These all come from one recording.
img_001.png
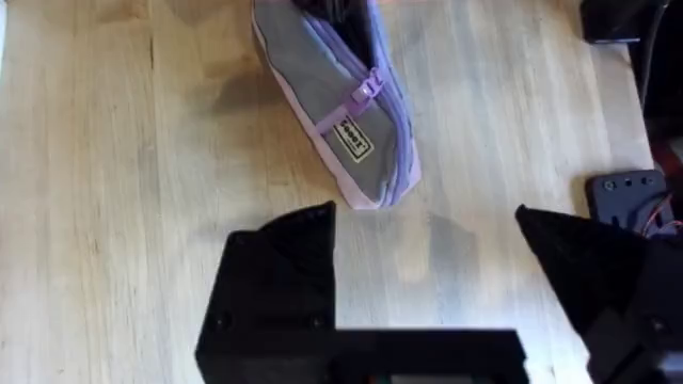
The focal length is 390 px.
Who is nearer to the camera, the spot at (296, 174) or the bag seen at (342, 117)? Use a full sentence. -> When the spot at (296, 174) and the bag seen at (342, 117) are compared by distance to the camera, the closer is the bag seen at (342, 117).
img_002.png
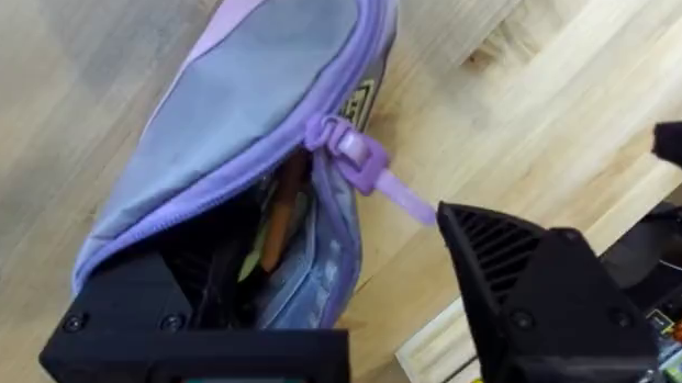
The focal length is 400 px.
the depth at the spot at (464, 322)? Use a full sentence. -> The distance from the camera to the spot at (464, 322) is 435 millimeters.
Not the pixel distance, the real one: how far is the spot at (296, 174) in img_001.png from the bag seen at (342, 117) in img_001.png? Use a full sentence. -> The distance from the spot at (296, 174) in img_001.png to the bag seen at (342, 117) in img_001.png is 77 millimeters.
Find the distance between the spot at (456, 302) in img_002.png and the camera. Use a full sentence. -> In camera coordinates, the spot at (456, 302) in img_002.png has a depth of 427 millimeters.
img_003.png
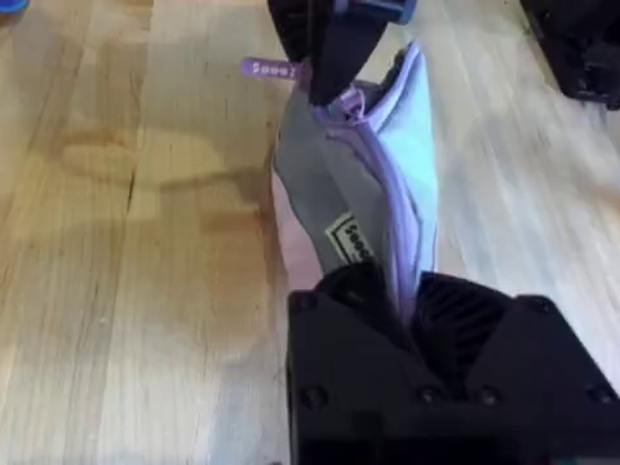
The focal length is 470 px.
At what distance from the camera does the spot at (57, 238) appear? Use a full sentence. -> From the lens, the spot at (57, 238) is about 270 millimeters away.
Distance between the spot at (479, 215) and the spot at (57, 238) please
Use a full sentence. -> The estimated distance from the spot at (57, 238) to the spot at (479, 215) is 290 millimeters.
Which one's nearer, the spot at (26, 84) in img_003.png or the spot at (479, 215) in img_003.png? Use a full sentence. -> For the spot at (26, 84) in img_003.png versus the spot at (479, 215) in img_003.png, closer to the camera is the spot at (26, 84) in img_003.png.
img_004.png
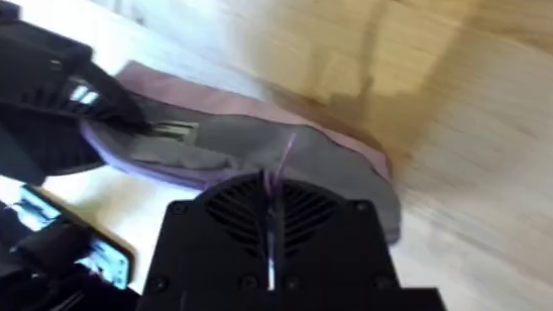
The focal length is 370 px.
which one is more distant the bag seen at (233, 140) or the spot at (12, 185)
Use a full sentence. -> Between the bag seen at (233, 140) and the spot at (12, 185), the greater distance from the camera belongs to the spot at (12, 185).
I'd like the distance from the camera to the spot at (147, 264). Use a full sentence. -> From the lens, the spot at (147, 264) is about 470 millimeters away.
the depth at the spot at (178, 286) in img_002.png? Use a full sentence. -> The z-distance from the camera to the spot at (178, 286) in img_002.png is 119 millimeters.
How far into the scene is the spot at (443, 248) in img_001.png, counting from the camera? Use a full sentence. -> The spot at (443, 248) in img_001.png has a depth from the camera of 347 millimeters.
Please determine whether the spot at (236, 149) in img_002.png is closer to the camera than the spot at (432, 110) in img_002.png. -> yes
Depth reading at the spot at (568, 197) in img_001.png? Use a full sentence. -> The spot at (568, 197) in img_001.png has a depth from the camera of 360 millimeters.
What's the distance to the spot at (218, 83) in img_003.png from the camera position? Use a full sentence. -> The picture puts the spot at (218, 83) in img_003.png at a depth of 352 millimeters.
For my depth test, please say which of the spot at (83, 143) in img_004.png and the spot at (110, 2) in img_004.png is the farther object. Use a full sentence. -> Checking the spot at (83, 143) in img_004.png against the spot at (110, 2) in img_004.png, the farther from the camera turns out to be the spot at (110, 2) in img_004.png.
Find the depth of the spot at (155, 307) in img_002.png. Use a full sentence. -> From the lens, the spot at (155, 307) in img_002.png is about 112 millimeters away.
